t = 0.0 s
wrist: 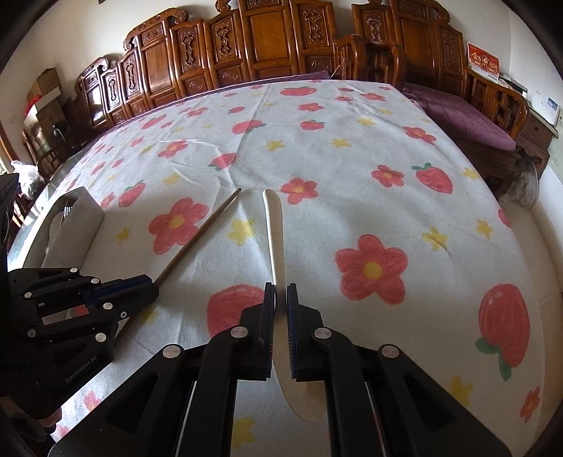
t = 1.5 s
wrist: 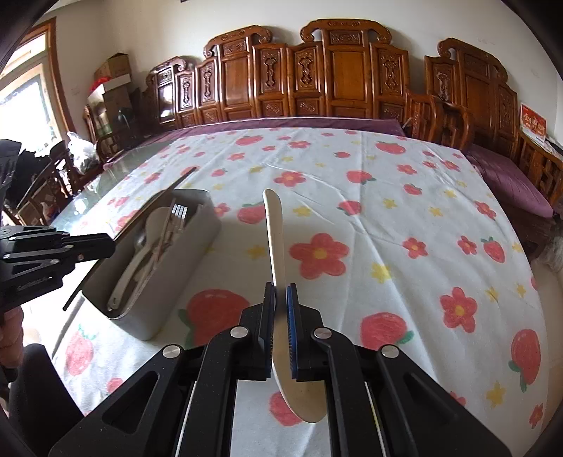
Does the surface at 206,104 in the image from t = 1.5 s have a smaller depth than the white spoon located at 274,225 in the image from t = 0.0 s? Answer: No
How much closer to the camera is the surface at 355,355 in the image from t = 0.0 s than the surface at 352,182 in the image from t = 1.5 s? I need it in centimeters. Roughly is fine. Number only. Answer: 28
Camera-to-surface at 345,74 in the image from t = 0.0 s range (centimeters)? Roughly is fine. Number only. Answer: 63
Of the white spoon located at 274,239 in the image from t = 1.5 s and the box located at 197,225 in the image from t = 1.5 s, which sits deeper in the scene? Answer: box
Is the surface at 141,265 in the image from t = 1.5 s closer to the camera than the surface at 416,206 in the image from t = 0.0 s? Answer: No
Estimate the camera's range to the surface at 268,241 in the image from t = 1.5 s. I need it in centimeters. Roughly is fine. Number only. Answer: 27
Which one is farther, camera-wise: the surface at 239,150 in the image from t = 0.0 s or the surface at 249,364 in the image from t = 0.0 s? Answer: surface at 239,150 in the image from t = 0.0 s
